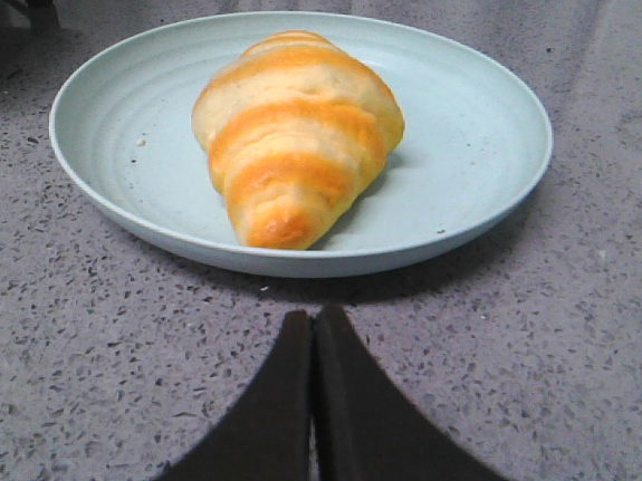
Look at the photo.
Is a rightward sweep from the image centre the one that risks meeting the pale green plate @ (480,169)?
a. yes
b. no
a
If this photo were printed as a transparency, would the pale green plate @ (480,169) appear on the left or right when viewed face-up?
a. right
b. left
a
